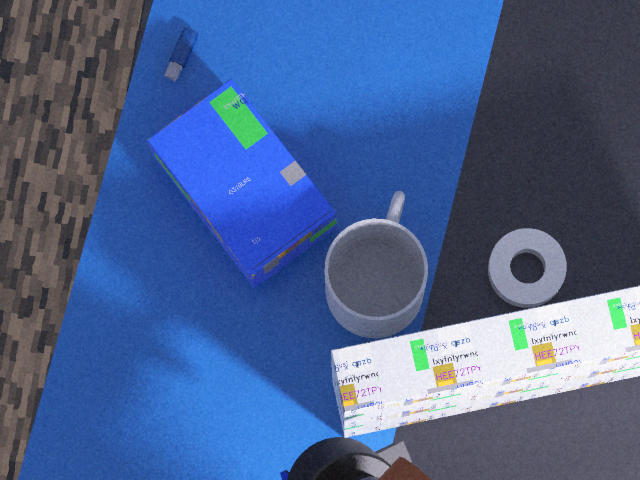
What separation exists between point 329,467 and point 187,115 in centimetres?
40.8

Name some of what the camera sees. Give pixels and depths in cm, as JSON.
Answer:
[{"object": "box", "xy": [243, 183], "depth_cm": 192.4}]

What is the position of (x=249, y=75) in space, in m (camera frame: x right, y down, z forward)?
(-0.065, -0.152, 2.009)

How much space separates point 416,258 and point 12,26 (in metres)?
1.11

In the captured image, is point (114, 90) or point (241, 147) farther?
point (114, 90)

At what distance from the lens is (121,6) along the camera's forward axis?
2.87 meters

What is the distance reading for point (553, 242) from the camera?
1956 millimetres

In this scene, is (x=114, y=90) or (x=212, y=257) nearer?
(x=212, y=257)

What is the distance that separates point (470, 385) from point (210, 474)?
0.983 ft

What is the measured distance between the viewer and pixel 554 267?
1952mm

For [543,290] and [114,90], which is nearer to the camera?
[543,290]

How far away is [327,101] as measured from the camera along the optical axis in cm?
200.3

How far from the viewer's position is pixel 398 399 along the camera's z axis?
175.4 cm

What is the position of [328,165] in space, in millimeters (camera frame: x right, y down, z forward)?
(8, -68, 1992)

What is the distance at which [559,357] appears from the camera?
1.76 m

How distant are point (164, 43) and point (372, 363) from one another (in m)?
0.42

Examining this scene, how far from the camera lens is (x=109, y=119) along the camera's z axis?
2842mm

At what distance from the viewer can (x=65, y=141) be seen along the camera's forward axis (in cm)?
283.7
